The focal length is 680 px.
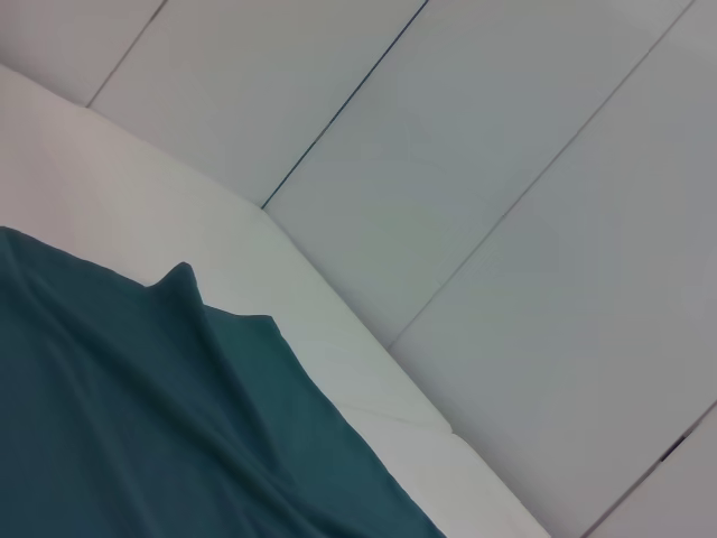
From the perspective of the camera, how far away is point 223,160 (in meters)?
1.20

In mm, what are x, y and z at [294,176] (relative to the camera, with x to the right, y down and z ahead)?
(-109, -187, 1302)

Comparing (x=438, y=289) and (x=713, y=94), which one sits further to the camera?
(x=438, y=289)

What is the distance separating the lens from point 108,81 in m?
0.99

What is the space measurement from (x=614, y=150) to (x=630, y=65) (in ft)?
0.43

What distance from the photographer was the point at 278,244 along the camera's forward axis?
3.745ft

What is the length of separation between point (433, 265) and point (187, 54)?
49.7cm

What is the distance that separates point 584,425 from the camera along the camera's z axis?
91.1cm

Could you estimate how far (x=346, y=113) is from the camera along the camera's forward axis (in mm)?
1271

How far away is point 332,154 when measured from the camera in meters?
1.26

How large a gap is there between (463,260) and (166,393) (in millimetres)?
689

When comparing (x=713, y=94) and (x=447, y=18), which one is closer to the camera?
(x=713, y=94)

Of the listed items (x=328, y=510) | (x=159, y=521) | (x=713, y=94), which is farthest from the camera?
(x=713, y=94)

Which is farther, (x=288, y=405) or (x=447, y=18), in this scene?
(x=447, y=18)

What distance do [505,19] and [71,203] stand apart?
786 mm

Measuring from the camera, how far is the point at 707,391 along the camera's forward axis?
2.776 feet

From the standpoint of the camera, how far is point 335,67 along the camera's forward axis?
1.22 metres

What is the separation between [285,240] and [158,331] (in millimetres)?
681

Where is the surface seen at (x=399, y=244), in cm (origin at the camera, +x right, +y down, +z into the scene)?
(8.1, -4.9, 113.8)

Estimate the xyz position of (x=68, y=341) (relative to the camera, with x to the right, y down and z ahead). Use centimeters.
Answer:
(-18.1, 4.3, 44.3)

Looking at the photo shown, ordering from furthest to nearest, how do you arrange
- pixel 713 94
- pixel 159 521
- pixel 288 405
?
pixel 713 94 → pixel 288 405 → pixel 159 521

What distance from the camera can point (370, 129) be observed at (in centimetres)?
123.2

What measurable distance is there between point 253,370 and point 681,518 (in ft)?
1.87
